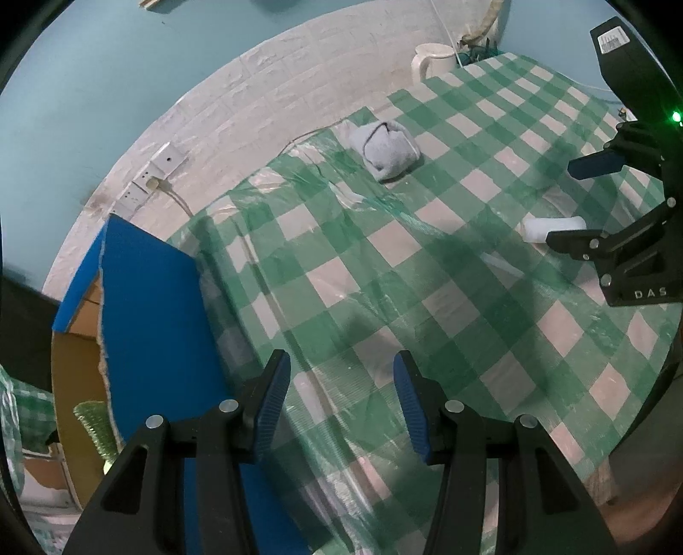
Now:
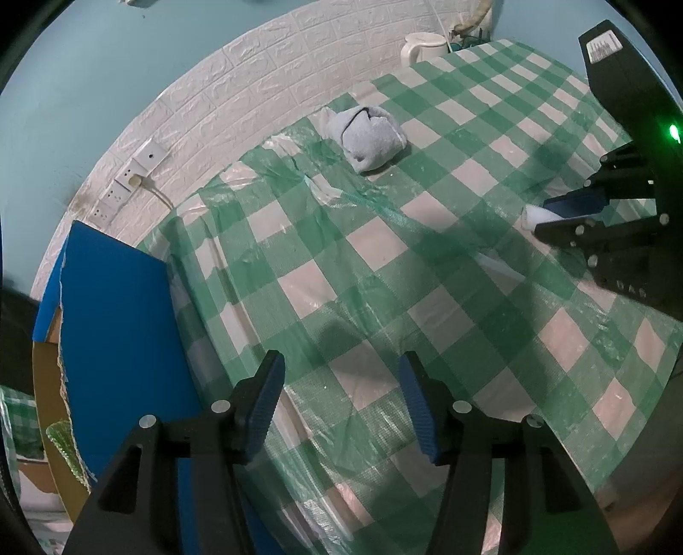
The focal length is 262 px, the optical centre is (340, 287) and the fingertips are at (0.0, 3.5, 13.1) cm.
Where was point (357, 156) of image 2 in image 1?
[377, 166]
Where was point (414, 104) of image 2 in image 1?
[426, 118]
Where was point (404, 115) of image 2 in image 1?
[417, 128]
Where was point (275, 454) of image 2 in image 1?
[302, 430]
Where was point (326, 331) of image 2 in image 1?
[350, 319]
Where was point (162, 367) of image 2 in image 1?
[194, 353]
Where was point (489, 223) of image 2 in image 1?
[493, 226]
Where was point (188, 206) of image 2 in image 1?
[218, 206]
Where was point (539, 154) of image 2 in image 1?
[539, 164]
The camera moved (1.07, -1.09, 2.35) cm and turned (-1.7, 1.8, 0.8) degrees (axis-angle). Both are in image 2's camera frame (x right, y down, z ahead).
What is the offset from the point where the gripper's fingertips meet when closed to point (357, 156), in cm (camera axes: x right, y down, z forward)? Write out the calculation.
Match in image 1: (377, 166)
Lens distortion: too large to triangulate
Estimated depth ≈ 17.3 cm
Right of the camera ≈ 1.3 cm
Down from the camera ≈ -9.5 cm
From the fingertips = (right, down, depth) - fingertips = (1.3, -9.5, 17.3) - (0.0, 3.5, 13.1) = (1.3, -13.0, 4.2) cm
Is that point where the fingertips would close? no
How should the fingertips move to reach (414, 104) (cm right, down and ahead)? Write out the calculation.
Match in image 1: (426, 118)
Lens distortion: too large to triangulate
Estimated depth ≈ 21.0 cm
Right of the camera ≈ 7.5 cm
Down from the camera ≈ -18.6 cm
From the fingertips = (right, down, depth) - fingertips = (7.5, -18.6, 21.0) - (0.0, 3.5, 13.1) = (7.5, -22.1, 7.9) cm
Is that point where the fingertips would close? no
